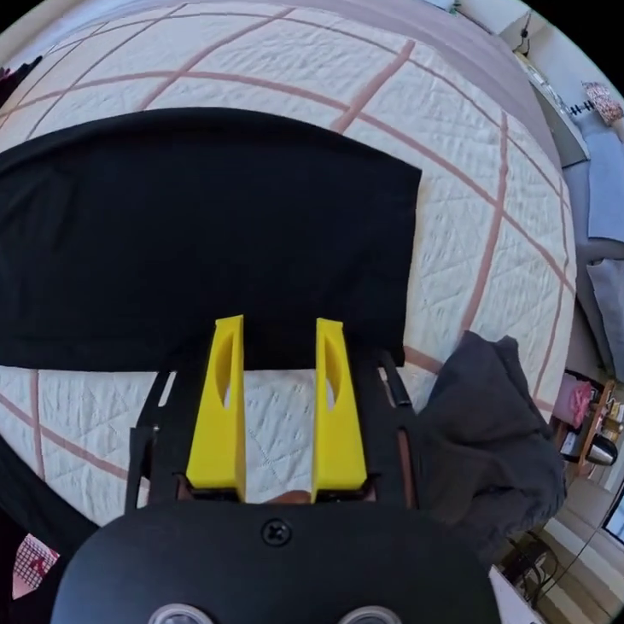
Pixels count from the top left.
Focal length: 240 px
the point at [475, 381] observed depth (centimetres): 14.6
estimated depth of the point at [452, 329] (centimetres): 18.1
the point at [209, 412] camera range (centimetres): 6.9
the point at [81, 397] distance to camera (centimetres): 12.2
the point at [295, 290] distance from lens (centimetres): 15.4
